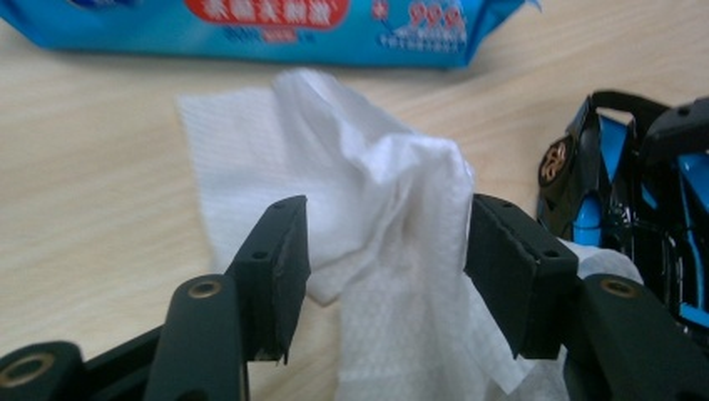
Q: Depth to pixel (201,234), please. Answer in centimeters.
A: 12.6cm
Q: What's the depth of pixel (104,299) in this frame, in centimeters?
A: 11.2cm
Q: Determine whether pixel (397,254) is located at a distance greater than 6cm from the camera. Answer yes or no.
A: yes
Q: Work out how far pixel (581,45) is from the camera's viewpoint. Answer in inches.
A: 8.2in
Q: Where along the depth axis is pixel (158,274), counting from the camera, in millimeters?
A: 118mm
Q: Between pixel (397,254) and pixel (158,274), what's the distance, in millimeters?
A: 78mm
